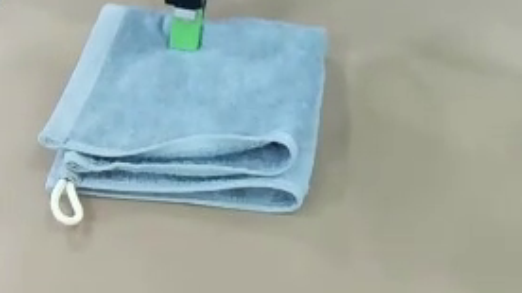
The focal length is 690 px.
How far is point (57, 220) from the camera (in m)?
0.414
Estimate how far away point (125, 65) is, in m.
0.492
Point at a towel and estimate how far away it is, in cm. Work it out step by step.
Location: (212, 123)
Edge pixels: (56, 109), (316, 134)
Size in the image = √((316 − 56)² + (134 − 109)²) = 261 px
True size ≈ 18.3 cm
Depth = focal length × true size ÷ size in the image = 690 × 18.3 ÷ 261 = 48.4 cm
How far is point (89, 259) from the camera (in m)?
0.399
